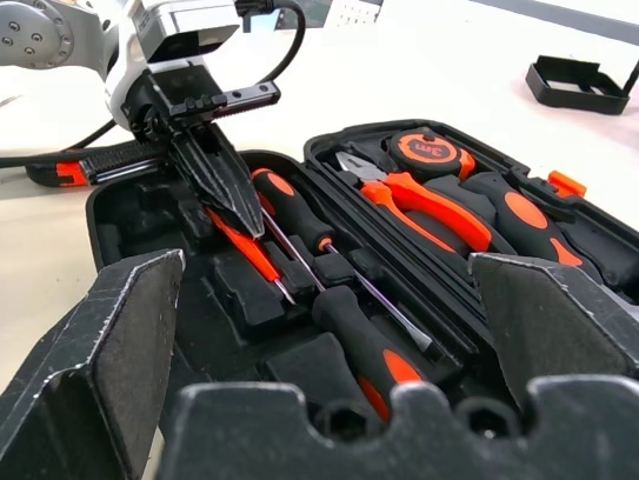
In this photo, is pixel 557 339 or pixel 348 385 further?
pixel 348 385

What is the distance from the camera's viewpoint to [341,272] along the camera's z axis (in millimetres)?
247

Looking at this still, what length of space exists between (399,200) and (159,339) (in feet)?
0.824

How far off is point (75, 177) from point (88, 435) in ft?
0.988

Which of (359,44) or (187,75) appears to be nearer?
(187,75)

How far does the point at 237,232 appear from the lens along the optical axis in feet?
0.843

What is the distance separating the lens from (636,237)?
290mm

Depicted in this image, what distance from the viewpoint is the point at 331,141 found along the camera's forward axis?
0.362 meters

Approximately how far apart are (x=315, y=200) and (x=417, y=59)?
0.477 metres

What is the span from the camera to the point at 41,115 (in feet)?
1.400

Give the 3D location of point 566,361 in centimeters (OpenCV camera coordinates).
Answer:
(3.7, 1.8, 6.9)

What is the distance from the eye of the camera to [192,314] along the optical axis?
0.752 ft

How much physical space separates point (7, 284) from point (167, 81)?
14.4 cm

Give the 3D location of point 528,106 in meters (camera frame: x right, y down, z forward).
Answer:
(0.253, -0.161, 0.571)

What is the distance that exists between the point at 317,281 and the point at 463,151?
7.79 inches

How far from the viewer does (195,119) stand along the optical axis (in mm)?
250

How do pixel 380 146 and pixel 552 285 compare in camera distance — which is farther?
pixel 380 146

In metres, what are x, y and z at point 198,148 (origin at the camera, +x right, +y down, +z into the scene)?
(-0.069, -0.052, 0.260)

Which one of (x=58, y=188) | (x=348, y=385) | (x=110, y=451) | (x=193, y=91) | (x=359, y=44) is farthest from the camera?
(x=359, y=44)

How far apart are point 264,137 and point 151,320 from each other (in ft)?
1.208

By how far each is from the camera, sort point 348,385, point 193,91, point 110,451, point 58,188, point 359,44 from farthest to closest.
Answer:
point 359,44
point 58,188
point 193,91
point 348,385
point 110,451

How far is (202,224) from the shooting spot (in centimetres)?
26.3

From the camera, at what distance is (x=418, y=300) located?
23.5 cm
